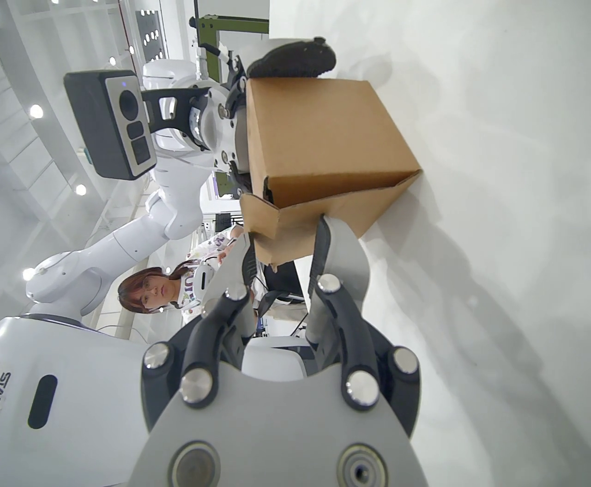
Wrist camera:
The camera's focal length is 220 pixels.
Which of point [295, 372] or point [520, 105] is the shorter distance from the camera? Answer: Point [520, 105]
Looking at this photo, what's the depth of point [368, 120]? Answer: Around 12.0 centimetres
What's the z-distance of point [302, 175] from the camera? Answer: Around 9.8 centimetres
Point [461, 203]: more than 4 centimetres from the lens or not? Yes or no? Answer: Yes
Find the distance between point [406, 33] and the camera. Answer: Around 10.5 centimetres
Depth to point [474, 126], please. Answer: Around 8.0 centimetres
